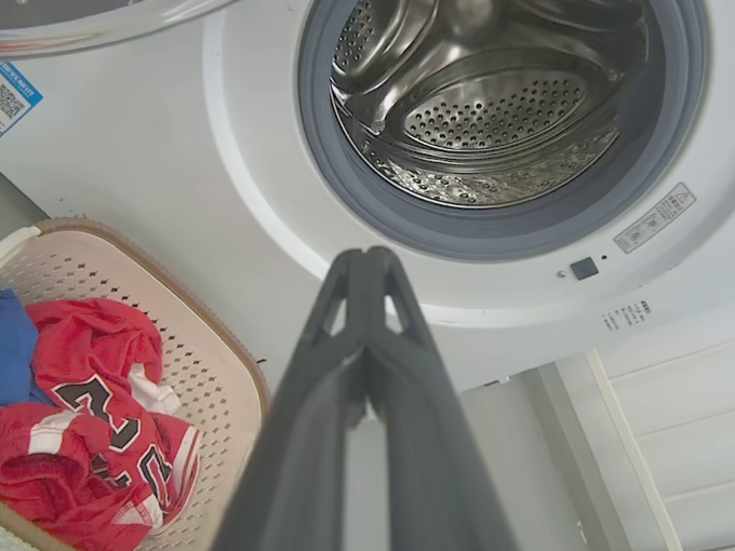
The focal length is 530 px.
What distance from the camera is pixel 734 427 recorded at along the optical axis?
1.803 m

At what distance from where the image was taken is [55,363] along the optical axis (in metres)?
0.469

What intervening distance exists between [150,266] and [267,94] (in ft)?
0.649

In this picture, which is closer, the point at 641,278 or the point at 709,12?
the point at 709,12

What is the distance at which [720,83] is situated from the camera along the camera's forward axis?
404 mm

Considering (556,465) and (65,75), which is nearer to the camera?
(65,75)

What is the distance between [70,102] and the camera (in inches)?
18.87

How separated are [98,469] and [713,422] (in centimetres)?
202.3

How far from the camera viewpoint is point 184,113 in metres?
0.470

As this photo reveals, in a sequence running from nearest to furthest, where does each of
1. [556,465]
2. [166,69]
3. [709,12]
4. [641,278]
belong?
[709,12] < [166,69] < [641,278] < [556,465]

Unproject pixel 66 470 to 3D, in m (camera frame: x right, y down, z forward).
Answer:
(-0.238, 0.153, 0.434)

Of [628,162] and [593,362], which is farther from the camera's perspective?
[593,362]

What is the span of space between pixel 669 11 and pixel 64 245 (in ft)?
1.778

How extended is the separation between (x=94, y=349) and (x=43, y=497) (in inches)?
5.20

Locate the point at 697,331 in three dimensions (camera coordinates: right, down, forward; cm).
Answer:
(113.0, 19.3, 177.6)

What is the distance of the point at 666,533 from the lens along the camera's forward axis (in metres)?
1.932

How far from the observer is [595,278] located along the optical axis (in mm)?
544

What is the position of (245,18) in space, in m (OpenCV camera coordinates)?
(-0.102, -0.215, 0.426)

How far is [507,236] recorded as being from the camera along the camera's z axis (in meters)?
0.539

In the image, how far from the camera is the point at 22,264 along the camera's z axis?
0.475m

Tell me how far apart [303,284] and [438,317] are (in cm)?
15.3

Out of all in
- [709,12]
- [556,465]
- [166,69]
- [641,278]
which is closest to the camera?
[709,12]

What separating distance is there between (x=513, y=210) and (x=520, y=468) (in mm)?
1112
